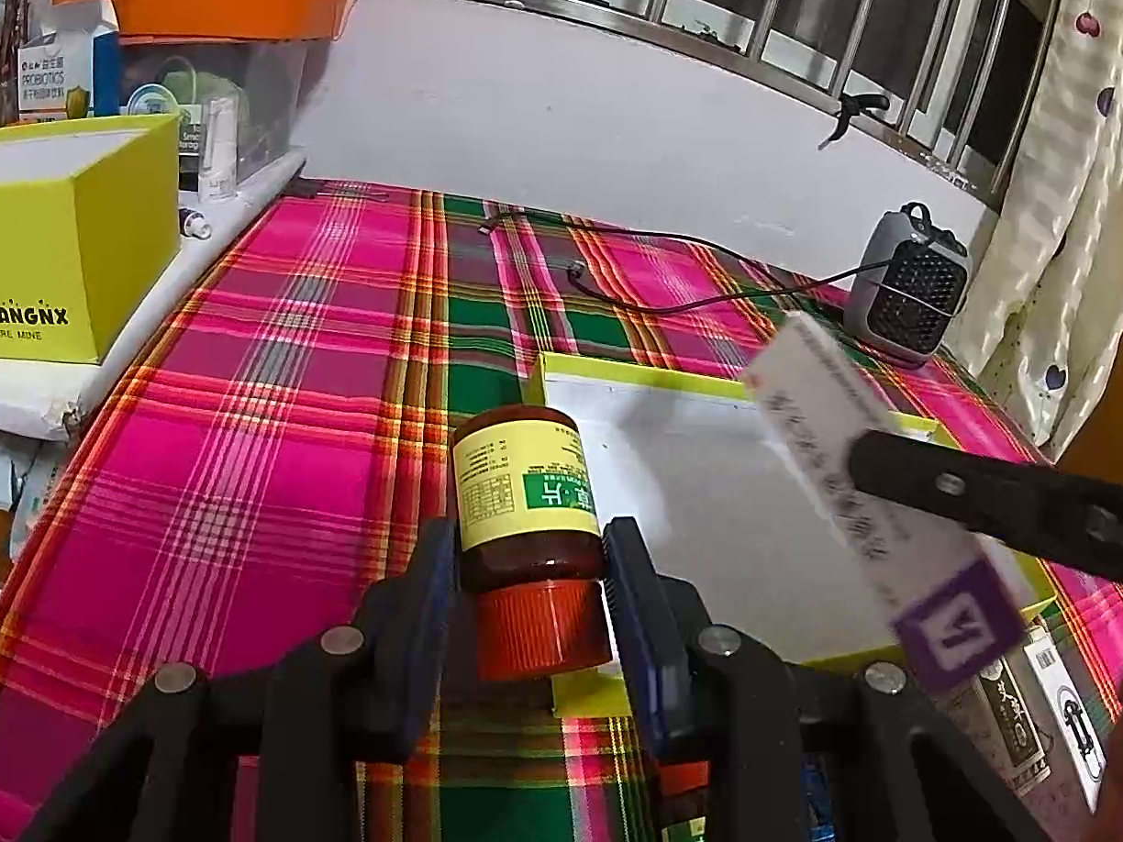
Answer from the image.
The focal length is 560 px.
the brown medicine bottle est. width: 2.8 centimetres
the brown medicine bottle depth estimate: 10.4 centimetres
